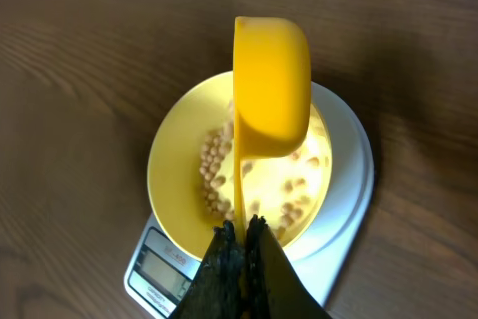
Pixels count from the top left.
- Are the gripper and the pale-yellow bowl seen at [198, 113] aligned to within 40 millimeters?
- Yes.
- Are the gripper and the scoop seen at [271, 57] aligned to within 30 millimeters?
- No.
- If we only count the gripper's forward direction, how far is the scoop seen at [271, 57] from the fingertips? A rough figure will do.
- The fingertips would come level with the scoop seen at [271, 57] after a forward move of 38 millimeters.
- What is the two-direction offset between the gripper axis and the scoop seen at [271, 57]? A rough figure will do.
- In the gripper's own frame, pointing the fingers straight at the scoop seen at [271, 57] calls for a shift of 12 millimeters to the right and 50 millimeters up.
